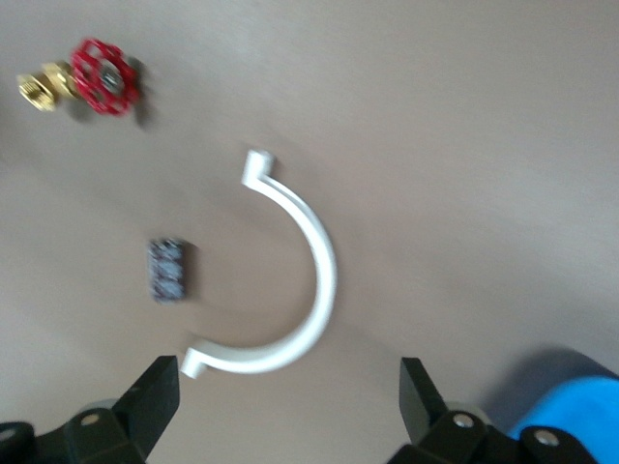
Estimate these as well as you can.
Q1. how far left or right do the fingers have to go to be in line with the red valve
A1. 5.3 inches to the left

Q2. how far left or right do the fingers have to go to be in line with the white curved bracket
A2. 0.8 inches to the left

